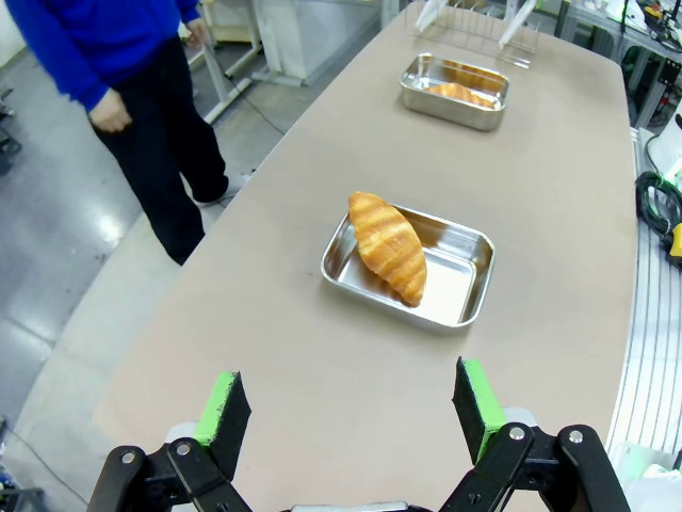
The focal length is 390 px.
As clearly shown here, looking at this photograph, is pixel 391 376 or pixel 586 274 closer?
pixel 391 376

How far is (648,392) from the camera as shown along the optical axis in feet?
1.600

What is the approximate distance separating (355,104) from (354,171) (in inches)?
6.69

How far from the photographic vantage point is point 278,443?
38.8 centimetres

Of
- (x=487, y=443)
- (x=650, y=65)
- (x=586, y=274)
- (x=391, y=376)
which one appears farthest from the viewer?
(x=650, y=65)

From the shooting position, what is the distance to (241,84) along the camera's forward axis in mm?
2205

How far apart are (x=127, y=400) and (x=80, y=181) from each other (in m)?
2.144

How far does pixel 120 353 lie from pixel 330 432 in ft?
4.581

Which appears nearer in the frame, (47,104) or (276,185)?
(276,185)

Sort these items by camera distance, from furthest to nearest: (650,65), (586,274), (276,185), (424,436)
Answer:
1. (650,65)
2. (276,185)
3. (586,274)
4. (424,436)

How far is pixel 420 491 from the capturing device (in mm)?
351

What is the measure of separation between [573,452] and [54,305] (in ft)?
6.934

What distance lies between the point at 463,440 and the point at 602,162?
1.730 feet

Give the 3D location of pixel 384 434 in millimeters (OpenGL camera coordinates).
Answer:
(45, -185, -386)

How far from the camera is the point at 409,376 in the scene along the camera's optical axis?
0.417 m

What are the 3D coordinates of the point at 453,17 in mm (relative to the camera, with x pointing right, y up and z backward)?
(287, 629, -832)

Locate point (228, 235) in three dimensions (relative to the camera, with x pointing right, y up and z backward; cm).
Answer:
(-16.0, 3.8, -53.1)

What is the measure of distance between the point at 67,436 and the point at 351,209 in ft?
5.397

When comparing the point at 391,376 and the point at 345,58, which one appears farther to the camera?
the point at 345,58

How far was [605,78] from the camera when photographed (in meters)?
0.695

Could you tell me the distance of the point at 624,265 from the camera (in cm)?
46.1

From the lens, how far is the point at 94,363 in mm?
1408

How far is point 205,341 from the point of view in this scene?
0.452 meters
